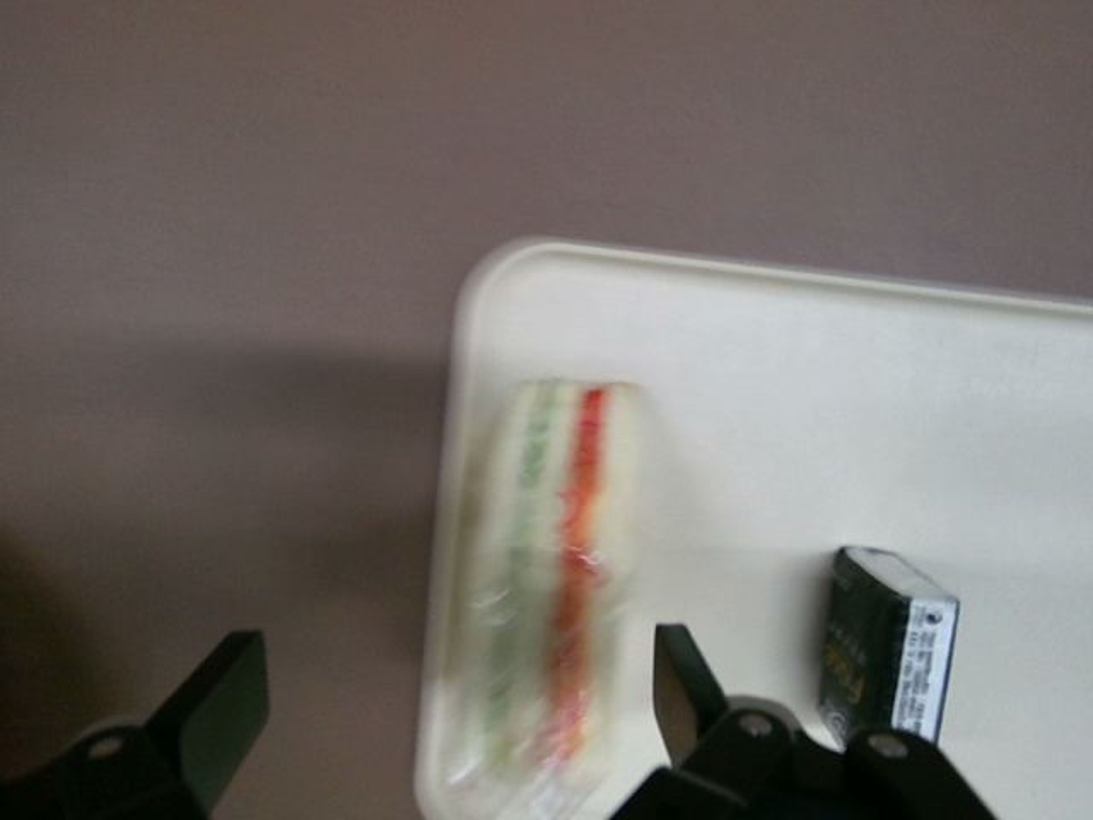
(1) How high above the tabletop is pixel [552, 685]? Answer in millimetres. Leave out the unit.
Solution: 70
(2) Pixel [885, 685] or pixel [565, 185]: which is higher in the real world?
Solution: pixel [885, 685]
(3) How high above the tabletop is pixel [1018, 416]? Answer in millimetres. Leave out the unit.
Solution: 0
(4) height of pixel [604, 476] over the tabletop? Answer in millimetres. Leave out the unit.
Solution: 47
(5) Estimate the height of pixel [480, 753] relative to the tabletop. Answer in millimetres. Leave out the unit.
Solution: 67
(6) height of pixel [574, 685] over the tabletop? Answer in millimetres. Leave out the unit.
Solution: 70
